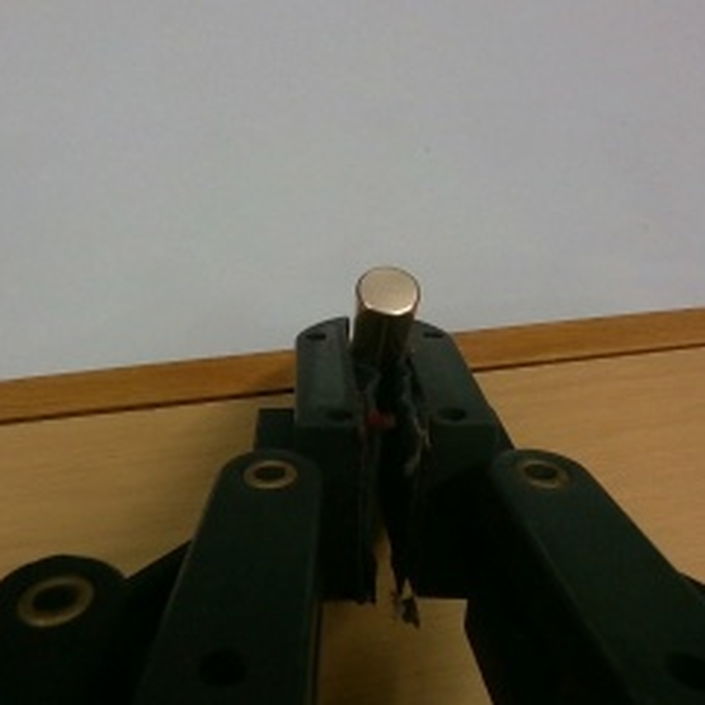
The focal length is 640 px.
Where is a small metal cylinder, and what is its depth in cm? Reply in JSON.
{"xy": [389, 289], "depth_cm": 8.6}
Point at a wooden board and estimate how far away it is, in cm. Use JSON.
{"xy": [7, 474], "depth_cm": 10.8}
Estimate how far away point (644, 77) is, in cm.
21.1
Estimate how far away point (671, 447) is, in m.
0.11
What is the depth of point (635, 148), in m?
0.19
